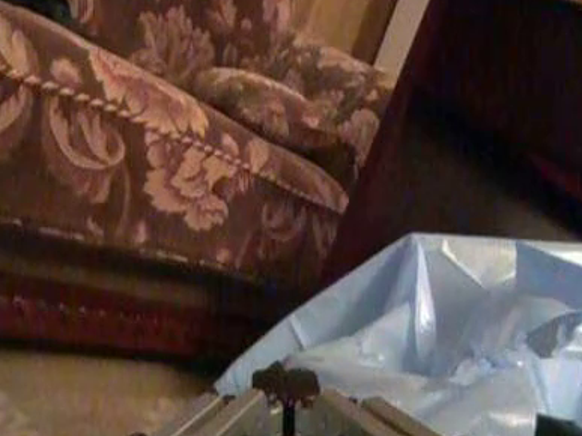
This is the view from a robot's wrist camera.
foreground pick, the surface at 199,68 vs the surface at 566,59:
the surface at 566,59
the surface at 14,298 z-depth:
32.4 inches
depth to the surface at 203,235:
36.2 inches
the surface at 50,83 depth:
27.3 inches
measured depth of the surface at 539,105:
22.8 inches
sensor-to-surface at 184,248 distance:
35.3 inches
